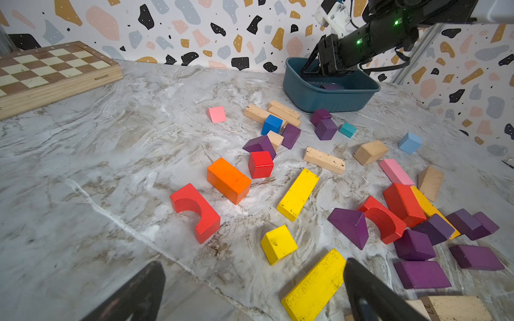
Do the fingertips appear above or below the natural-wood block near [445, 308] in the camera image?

Above.

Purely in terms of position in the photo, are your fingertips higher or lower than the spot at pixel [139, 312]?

Higher.

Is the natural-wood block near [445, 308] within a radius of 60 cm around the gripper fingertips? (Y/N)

Y.

